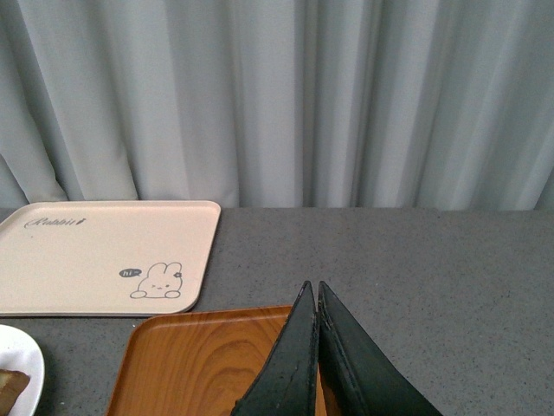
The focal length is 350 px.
In camera coordinates, the surface at (x=517, y=375) has a depth of 36.8cm.
When the surface at (x=377, y=35) and the surface at (x=76, y=366) are compared by distance to the camera, the closer is the surface at (x=76, y=366).
The surface at (x=498, y=66) appears at a camera distance of 52.4cm.
The camera sees the surface at (x=533, y=304) at a depth of 45.2cm.
Along the camera's viewing axis, the surface at (x=58, y=243) is 56.9cm out.
